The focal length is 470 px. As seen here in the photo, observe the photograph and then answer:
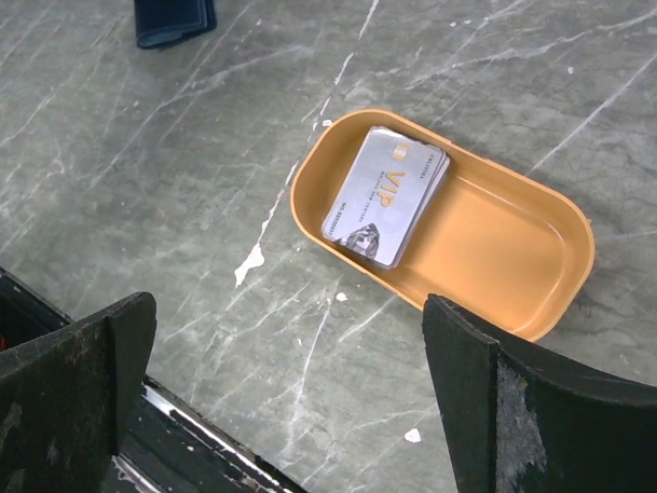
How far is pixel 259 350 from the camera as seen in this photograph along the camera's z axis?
0.363 meters

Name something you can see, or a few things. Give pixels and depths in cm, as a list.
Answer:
- credit cards (385, 195): 32.3 cm
- orange tray (509, 238): 31.9 cm

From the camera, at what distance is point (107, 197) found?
44.1 cm

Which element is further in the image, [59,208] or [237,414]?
[59,208]

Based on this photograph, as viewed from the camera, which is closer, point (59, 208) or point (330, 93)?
point (330, 93)

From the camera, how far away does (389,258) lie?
1.031 ft

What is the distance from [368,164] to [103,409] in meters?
0.257

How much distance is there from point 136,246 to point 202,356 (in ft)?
0.404

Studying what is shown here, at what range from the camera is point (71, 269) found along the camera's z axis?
439 mm

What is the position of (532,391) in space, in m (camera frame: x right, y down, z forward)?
(0.034, 0.024, 0.079)

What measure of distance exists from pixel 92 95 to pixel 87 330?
0.454 m

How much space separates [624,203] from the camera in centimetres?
30.6

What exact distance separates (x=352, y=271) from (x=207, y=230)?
0.134 meters

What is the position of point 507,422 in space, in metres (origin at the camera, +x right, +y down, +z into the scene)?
(0.033, 0.033, 0.088)

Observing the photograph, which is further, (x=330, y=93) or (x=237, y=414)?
(x=330, y=93)

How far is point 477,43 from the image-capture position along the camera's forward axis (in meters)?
0.357

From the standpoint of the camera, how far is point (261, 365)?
1.180ft

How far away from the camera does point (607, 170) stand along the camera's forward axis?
312mm
